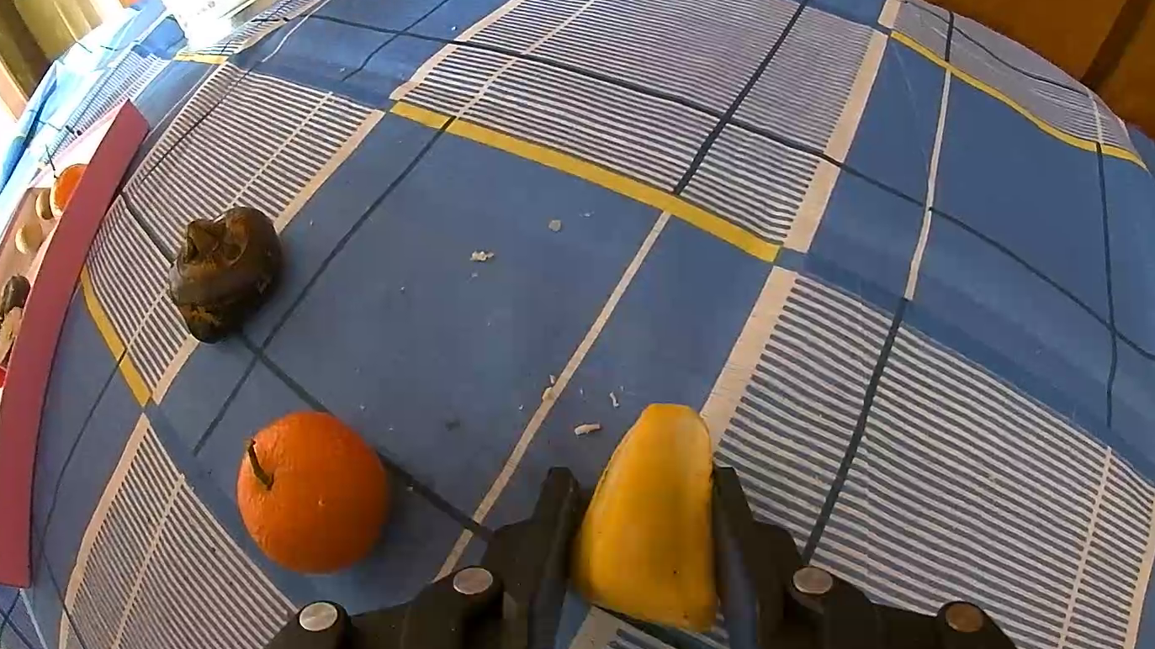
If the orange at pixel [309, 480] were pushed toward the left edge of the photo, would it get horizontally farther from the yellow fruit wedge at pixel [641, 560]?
Yes
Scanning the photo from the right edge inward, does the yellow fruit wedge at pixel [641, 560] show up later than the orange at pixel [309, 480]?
No
